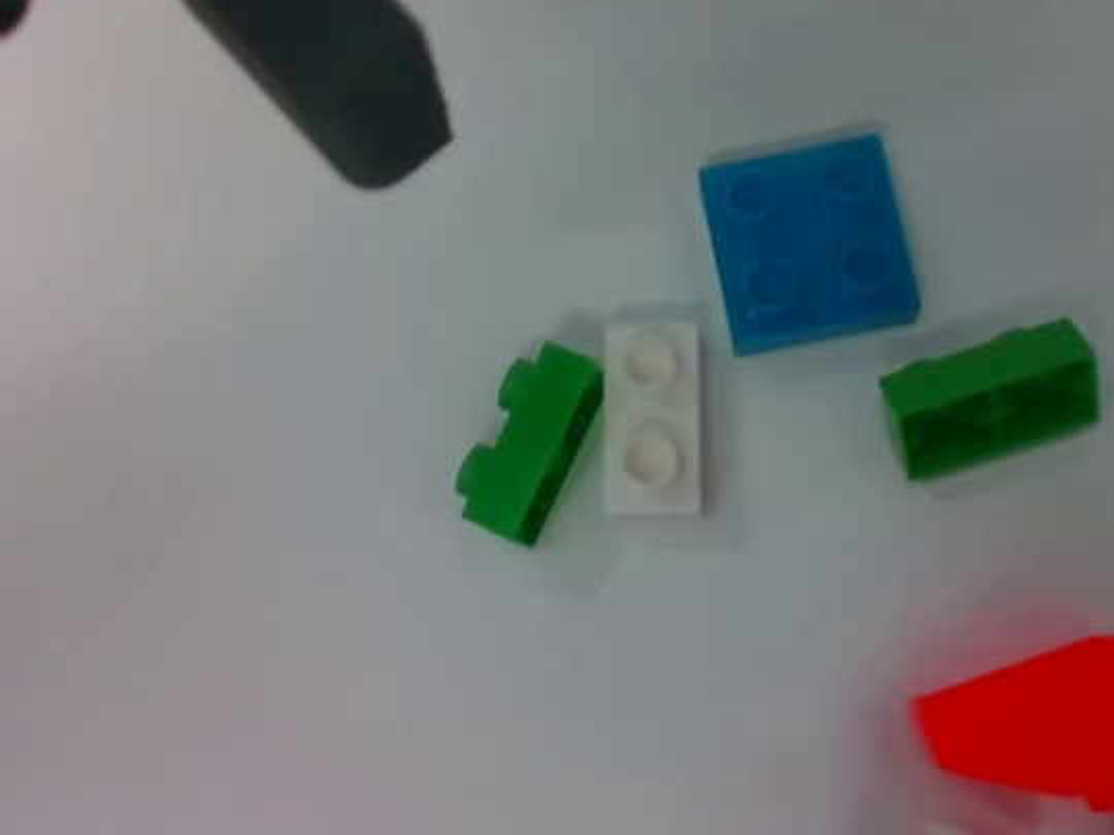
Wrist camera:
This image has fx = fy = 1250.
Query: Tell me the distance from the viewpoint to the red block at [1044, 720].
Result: Approximately 18.1 centimeters.
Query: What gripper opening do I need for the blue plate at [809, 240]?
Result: I'd estimate 3.1 centimeters.
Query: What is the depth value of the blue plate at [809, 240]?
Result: Close to 20.5 centimeters.
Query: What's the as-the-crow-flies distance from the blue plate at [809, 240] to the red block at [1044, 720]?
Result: It's about 8.1 centimeters.
